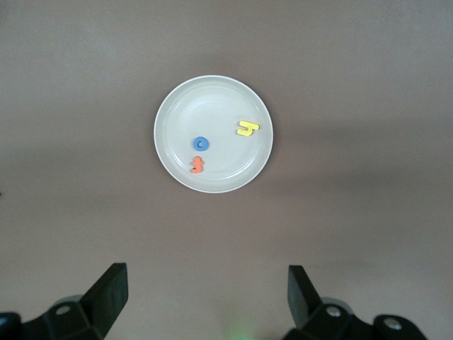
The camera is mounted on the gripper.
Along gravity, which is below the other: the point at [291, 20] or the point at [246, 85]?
the point at [291, 20]
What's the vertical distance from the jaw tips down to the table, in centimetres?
33.7 cm
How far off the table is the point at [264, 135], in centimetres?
1.6 cm
